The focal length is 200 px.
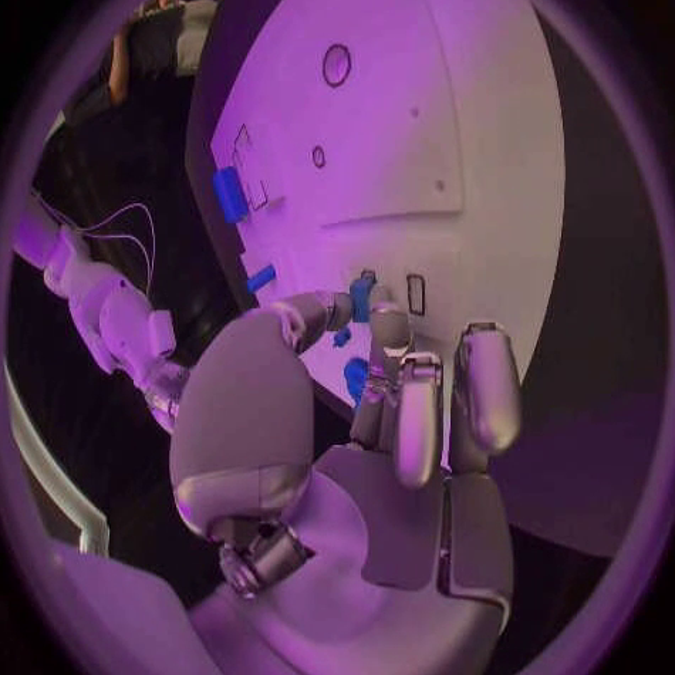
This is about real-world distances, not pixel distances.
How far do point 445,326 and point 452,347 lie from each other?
0.014m

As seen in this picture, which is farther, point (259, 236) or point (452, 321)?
point (259, 236)

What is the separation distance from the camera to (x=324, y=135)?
3.88 inches

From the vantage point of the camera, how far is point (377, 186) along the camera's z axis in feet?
0.315

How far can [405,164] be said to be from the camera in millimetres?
79

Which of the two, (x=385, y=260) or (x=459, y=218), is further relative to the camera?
(x=385, y=260)

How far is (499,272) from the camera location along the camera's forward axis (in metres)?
0.076

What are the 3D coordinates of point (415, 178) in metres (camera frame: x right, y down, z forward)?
(0.039, -0.064, 0.079)

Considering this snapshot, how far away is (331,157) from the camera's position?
0.342ft

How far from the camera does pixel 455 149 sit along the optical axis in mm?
61

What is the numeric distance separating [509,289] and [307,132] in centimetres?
15.0

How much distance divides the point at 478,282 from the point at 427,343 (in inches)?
2.06

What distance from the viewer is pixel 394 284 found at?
123 millimetres

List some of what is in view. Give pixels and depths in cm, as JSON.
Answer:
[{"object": "small blue peg", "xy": [361, 294], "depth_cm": 12.4}]

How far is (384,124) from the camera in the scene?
0.242 ft

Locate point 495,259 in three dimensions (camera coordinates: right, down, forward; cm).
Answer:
(8.0, -3.2, 7.5)

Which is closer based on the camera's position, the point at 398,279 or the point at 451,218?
the point at 451,218

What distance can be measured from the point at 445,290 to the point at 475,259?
2.3cm
